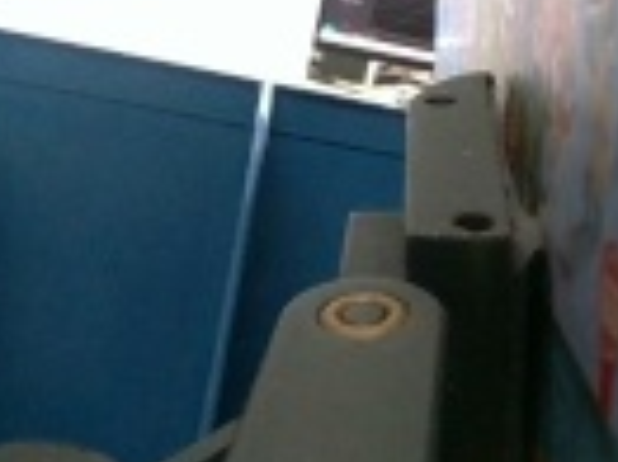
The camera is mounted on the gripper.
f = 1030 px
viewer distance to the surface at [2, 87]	288 mm
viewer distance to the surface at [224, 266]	295 mm
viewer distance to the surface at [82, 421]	308 mm
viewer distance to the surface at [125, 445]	309 mm
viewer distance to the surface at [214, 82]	284 mm
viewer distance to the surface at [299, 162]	289 mm
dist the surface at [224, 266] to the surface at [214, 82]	51 mm
